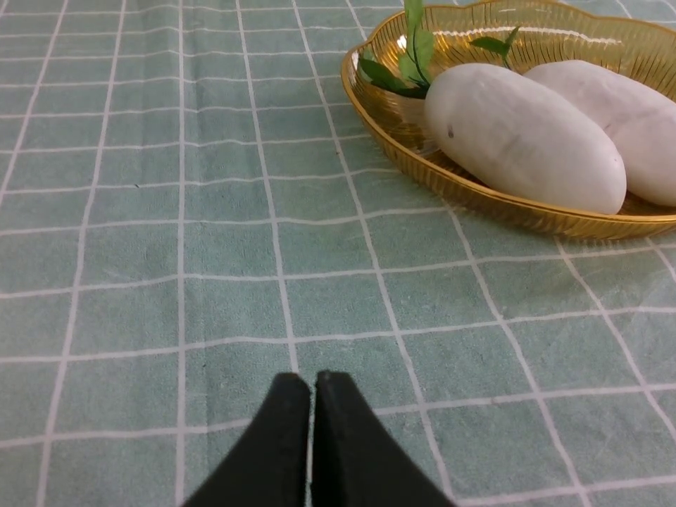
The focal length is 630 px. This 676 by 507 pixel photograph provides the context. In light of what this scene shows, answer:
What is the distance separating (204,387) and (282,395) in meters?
0.155

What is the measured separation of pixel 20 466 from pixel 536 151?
10.36 inches

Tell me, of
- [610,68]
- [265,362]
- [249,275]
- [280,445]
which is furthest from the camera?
[610,68]

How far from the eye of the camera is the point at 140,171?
0.351 m

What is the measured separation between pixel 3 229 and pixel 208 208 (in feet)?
0.331

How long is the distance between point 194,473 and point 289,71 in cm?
31.0

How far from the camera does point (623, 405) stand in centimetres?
26.3

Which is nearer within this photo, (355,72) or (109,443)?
(109,443)

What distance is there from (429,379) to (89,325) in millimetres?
145

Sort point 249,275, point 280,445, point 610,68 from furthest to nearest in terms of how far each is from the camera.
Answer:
point 610,68, point 249,275, point 280,445

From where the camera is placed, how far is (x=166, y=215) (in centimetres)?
32.5

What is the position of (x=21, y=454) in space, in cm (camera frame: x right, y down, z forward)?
(-11.3, 7.2, 22.2)

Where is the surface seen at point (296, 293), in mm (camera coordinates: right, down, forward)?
(-19, 19, 293)

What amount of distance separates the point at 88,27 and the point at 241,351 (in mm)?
328

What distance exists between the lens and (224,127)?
1.285 feet

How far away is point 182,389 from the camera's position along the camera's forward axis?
24.7 cm

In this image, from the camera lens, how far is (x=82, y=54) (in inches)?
17.37

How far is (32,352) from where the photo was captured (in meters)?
0.254

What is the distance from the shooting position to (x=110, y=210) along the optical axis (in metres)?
0.323

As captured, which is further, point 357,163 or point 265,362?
point 357,163

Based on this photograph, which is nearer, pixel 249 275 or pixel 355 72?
pixel 249 275

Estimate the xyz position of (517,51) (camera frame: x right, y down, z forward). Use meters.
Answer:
(0.127, -0.144, 0.463)

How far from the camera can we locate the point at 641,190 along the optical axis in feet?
1.134
